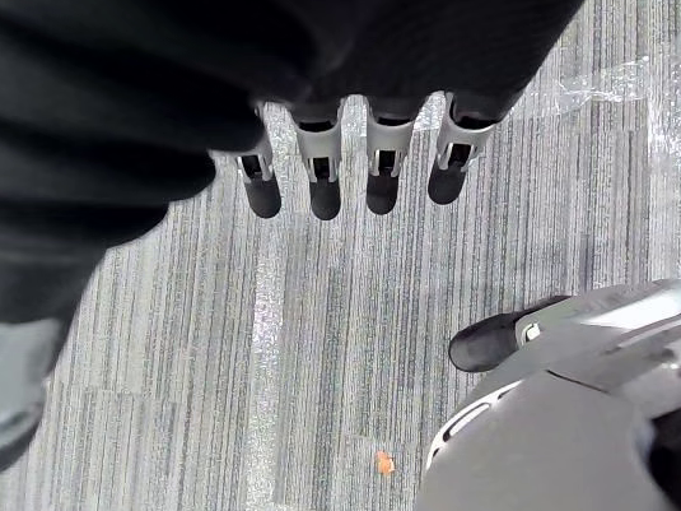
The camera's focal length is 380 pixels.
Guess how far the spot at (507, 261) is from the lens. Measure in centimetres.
56.2 centimeters

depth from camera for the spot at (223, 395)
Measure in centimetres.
65.7 centimeters

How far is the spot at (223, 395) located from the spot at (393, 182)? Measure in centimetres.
60.8 centimeters

